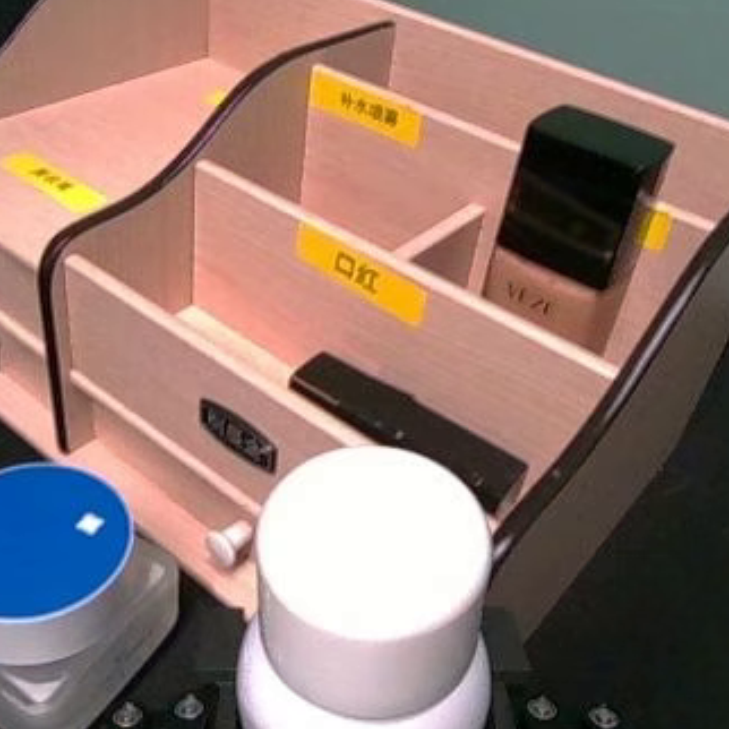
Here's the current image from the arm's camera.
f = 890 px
Question: Teleop here, how wide is the lid at pixel (372, 539) so I can set the jaws?
Answer: About 1.2 in, judging by the image.

